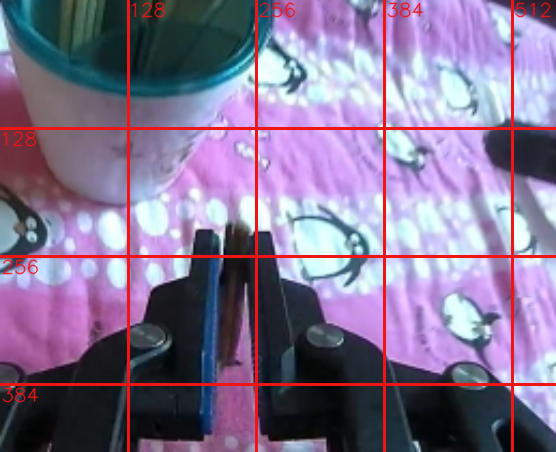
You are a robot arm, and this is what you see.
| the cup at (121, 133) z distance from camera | 6.8 inches |
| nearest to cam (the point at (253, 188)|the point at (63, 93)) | The point at (63, 93) |
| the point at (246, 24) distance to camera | 7.4 inches |
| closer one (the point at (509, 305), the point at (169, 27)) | The point at (169, 27) |
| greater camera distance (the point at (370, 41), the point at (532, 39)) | The point at (532, 39) |
